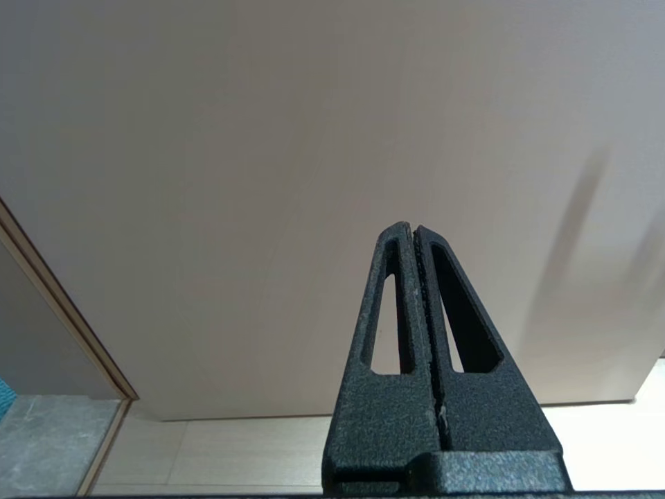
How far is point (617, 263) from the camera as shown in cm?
60.9

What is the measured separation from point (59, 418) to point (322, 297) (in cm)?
65.7

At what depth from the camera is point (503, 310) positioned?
26.78 inches

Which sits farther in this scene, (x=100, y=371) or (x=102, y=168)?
(x=100, y=371)

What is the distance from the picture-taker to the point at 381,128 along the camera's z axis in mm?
505

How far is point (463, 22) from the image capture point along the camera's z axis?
0.431m

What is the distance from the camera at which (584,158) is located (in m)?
0.511

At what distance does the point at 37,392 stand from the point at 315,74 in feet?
3.043

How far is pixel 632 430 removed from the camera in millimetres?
794

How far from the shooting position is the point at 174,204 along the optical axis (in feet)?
1.928

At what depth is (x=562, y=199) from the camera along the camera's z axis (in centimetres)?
55.0

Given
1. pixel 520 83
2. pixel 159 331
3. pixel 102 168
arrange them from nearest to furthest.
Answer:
pixel 520 83 → pixel 102 168 → pixel 159 331

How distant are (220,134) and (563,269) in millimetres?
497

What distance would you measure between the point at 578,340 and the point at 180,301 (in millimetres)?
648

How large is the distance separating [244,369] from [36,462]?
45.0 centimetres

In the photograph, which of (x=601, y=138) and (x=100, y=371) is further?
(x=100, y=371)

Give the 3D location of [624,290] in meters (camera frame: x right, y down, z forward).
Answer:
(0.442, 0.063, 0.644)

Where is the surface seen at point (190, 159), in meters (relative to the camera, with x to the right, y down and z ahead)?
(-0.166, -0.106, 0.546)

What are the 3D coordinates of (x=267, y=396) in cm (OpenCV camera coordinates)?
(-12.3, 27.9, 85.9)

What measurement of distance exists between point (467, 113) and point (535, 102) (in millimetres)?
74

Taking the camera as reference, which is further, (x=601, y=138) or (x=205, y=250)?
(x=205, y=250)

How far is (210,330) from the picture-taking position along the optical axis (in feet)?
2.431

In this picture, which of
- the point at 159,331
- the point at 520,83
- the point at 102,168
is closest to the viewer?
the point at 520,83
